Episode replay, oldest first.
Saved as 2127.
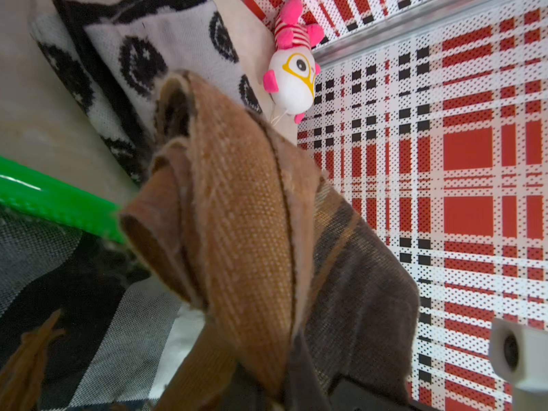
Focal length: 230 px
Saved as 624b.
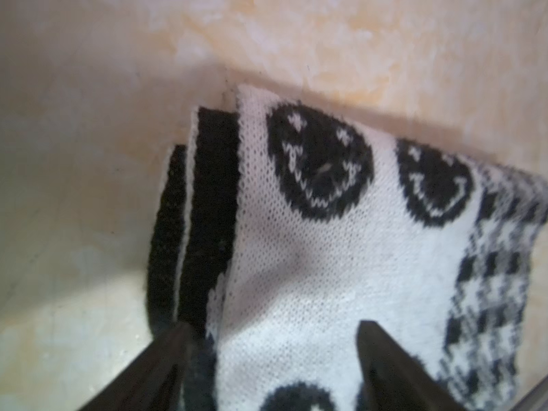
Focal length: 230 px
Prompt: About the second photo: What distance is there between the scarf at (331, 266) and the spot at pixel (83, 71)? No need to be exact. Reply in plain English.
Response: roughly 155 mm

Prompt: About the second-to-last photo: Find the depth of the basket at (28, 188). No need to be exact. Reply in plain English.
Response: Roughly 140 mm.

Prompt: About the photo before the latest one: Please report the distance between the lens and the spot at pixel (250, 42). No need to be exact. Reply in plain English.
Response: It's 437 mm away.

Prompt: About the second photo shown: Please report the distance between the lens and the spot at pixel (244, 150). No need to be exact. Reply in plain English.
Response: That's 104 mm.

